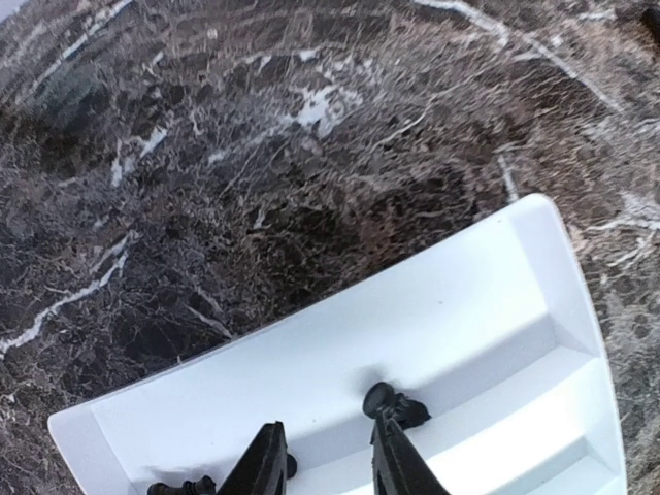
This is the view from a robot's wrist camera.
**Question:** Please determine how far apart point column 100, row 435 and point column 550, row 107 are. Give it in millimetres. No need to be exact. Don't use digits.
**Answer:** Three hundred twenty millimetres

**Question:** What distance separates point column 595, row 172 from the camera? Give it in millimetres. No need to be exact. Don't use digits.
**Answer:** One hundred fifty-five millimetres

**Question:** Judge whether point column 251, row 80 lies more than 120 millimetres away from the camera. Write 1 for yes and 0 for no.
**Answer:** 1

